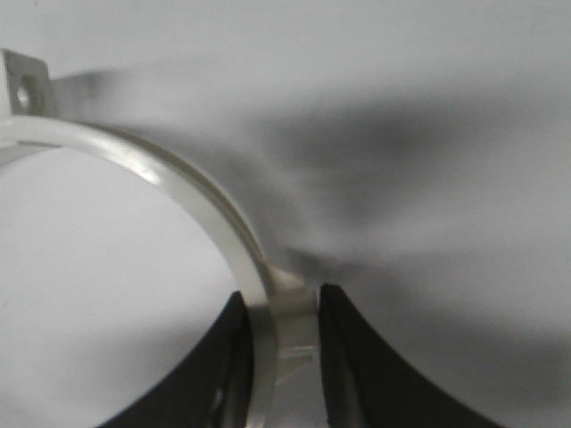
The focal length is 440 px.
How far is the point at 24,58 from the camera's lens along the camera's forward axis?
11.4 centimetres

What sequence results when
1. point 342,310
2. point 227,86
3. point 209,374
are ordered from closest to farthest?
point 209,374 → point 342,310 → point 227,86

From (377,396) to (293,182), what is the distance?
0.078 m

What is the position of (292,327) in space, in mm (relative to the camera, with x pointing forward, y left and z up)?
(115, -2, -32)

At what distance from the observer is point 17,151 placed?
12.8 centimetres

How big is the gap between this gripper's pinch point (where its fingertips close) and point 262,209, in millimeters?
37

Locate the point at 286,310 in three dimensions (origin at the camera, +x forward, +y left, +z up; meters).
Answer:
(0.114, -0.001, -0.028)

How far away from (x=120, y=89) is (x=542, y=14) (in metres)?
0.128

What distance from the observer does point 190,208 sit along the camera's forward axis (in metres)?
0.106

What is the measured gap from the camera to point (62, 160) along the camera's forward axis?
0.137m

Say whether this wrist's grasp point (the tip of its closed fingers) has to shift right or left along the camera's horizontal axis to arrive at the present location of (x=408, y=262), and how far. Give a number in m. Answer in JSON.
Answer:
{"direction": "right", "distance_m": 0.036}

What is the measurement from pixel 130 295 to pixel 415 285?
90mm

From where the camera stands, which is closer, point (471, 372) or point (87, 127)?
point (87, 127)

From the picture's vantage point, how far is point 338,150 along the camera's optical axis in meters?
0.135

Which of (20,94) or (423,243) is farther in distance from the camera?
(423,243)

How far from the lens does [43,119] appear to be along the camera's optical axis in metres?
0.105

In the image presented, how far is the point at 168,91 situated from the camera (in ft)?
0.441

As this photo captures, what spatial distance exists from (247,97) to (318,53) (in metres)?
0.025

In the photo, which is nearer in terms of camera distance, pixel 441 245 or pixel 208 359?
pixel 208 359

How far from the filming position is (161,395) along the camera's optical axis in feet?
0.229

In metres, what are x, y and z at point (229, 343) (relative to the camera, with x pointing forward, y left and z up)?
(0.085, 0.010, -0.027)

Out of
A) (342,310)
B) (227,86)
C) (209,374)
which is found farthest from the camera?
(227,86)

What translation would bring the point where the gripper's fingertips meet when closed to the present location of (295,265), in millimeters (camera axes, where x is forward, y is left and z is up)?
(21, -1, 13)

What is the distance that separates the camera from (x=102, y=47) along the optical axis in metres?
0.134

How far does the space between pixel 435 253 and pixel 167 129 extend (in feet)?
0.299

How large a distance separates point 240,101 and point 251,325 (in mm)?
68

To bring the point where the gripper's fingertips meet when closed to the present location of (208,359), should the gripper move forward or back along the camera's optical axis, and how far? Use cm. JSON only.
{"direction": "back", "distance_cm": 3.6}
